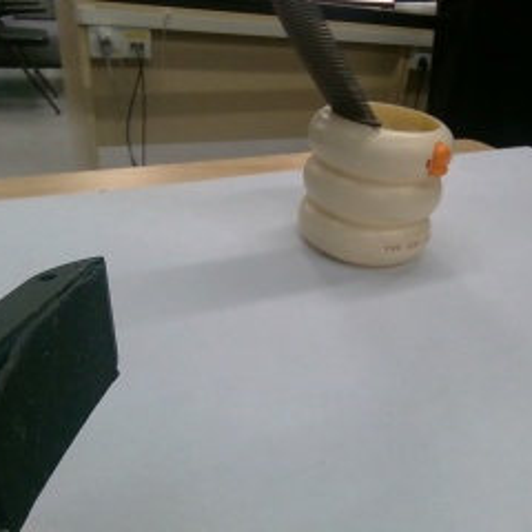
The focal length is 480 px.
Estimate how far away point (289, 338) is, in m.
0.28
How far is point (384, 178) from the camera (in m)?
0.31
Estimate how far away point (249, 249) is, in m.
0.36
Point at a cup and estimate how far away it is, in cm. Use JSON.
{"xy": [373, 182], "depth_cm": 31.9}
